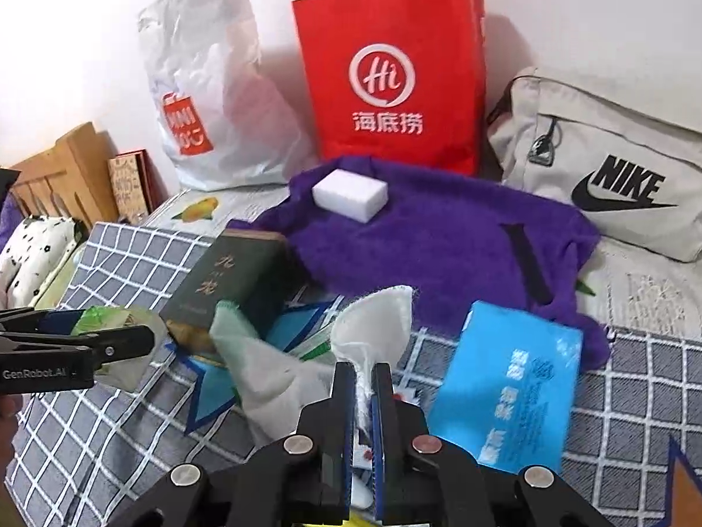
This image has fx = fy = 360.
Question: which is nearer, the white tissue or the purple towel
Return JSON.
Answer: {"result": "white tissue"}

Question: What's the span of the white foam block along its longest direction in centimeters? Return JSON.
Answer: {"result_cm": 9.0}

